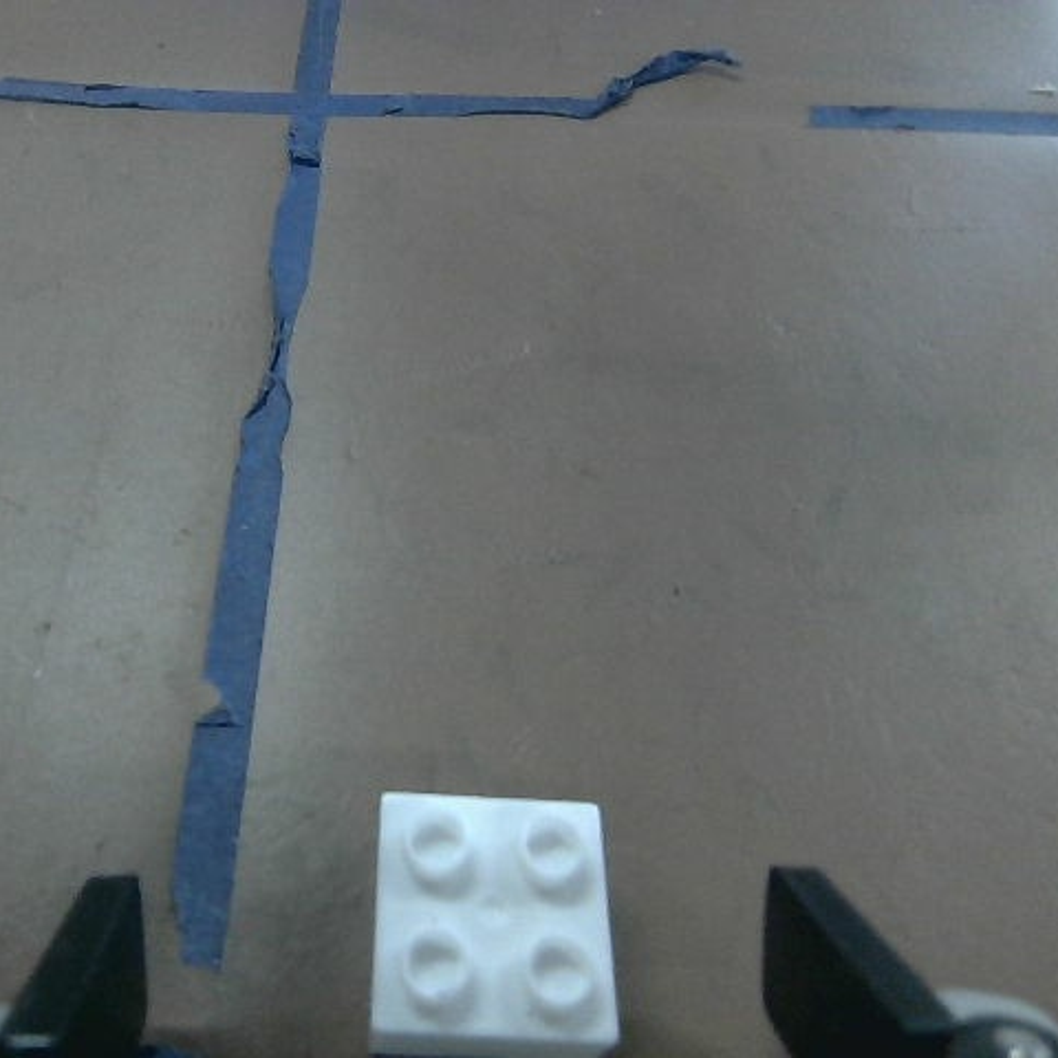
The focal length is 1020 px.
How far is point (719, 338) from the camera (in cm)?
22.8
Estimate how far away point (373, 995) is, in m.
0.132
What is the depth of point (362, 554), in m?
0.195
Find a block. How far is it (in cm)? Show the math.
Pixel: (492, 946)
Endpoints: (375, 925), (607, 925)
Span in the image = 607 - 375 = 232 px
True span ≈ 3.1 cm
Distance from the camera = focal length * true span / span in the image = 1020 * 3.1 / 232 = 13.6 cm
